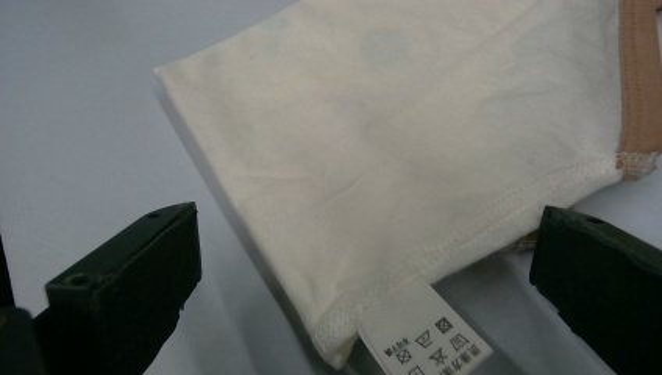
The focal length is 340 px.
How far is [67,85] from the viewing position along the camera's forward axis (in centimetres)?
16.6

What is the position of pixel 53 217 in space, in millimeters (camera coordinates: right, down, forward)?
(-108, 12, 131)

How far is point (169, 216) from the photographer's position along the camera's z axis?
0.236ft

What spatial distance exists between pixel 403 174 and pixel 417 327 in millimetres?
49

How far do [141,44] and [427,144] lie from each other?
0.505ft

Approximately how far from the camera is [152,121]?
147 mm

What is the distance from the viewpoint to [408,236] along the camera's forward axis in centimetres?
9.1

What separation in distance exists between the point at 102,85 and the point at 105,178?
5.6cm

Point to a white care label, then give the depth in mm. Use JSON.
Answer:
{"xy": [425, 333], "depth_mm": 71}

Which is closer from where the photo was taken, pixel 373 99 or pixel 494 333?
pixel 494 333

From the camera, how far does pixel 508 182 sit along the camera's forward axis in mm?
98

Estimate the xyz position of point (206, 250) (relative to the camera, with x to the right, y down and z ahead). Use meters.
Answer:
(-0.043, 0.022, 0.117)

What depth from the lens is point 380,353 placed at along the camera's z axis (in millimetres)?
70

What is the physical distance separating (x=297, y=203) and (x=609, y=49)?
0.121m

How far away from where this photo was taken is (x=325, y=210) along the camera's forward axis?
0.104 m

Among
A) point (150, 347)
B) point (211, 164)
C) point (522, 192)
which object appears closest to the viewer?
point (150, 347)

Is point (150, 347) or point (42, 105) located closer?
point (150, 347)

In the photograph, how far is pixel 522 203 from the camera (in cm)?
9.3
